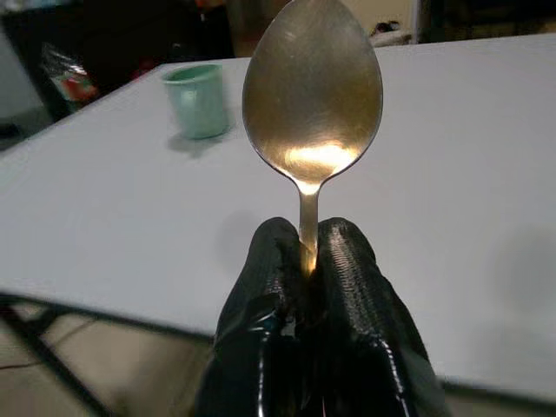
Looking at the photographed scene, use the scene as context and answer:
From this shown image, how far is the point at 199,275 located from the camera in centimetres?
27.0

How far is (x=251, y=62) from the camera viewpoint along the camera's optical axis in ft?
0.378

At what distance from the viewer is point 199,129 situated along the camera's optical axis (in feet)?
1.473

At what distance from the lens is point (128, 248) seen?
1.020ft

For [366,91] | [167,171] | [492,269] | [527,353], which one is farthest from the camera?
[167,171]

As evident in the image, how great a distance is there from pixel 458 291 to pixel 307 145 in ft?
0.564

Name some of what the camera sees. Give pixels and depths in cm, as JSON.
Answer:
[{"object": "spoon", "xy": [313, 103], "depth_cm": 11.2}]

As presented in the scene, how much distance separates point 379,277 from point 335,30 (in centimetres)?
8.1

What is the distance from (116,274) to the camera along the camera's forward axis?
28.6cm

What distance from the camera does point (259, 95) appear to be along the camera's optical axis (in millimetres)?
114

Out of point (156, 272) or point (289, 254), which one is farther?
point (156, 272)

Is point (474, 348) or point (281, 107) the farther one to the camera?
point (474, 348)

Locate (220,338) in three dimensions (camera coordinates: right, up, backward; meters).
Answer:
(-0.010, -0.024, -0.064)

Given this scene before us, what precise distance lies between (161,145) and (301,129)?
1.312 feet

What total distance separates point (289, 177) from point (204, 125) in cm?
36.2

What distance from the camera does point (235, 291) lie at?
0.071m

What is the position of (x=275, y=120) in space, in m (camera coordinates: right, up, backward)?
(0.000, 0.028, -0.113)

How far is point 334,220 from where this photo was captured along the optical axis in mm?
106
